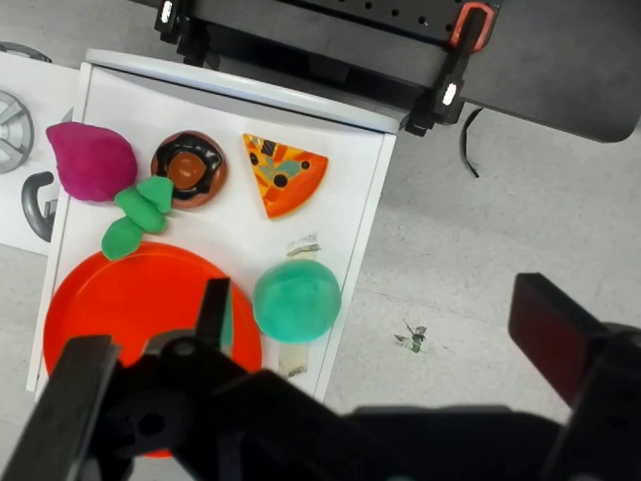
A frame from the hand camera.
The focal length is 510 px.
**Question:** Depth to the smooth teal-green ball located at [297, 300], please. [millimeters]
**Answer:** Seen from the camera, the smooth teal-green ball located at [297, 300] lies at a depth of 369 millimeters.

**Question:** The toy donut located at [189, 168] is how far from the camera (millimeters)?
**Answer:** The toy donut located at [189, 168] has a depth from the camera of 388 millimeters.

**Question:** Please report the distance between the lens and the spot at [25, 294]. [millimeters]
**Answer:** Looking through the camera, the spot at [25, 294] is about 1323 millimeters away.

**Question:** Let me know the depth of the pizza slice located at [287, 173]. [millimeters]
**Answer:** The z-distance from the camera to the pizza slice located at [287, 173] is 396 millimeters.

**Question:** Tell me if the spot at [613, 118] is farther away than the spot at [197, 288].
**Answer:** yes

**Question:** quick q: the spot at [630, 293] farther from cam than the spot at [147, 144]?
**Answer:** yes

